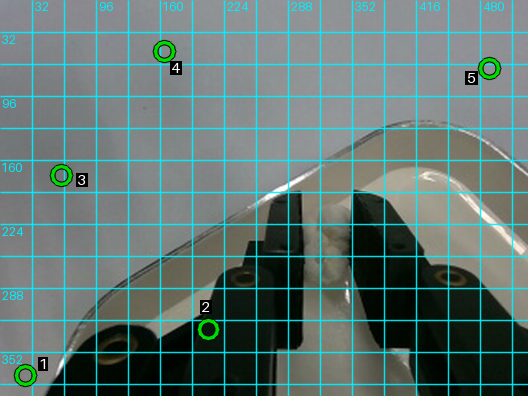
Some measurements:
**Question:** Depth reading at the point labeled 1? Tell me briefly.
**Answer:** Maybe 119 mm.

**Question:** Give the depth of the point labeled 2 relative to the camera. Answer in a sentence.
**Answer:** I'd say 58 mm.

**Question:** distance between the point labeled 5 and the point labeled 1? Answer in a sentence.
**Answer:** It comes to 209 mm.

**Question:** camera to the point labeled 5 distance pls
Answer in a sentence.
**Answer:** The depth is 149 mm.

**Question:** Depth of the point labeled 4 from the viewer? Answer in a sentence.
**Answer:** I'd estimate 187 mm.

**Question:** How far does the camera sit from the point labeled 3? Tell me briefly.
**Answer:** Looks like 157 mm.

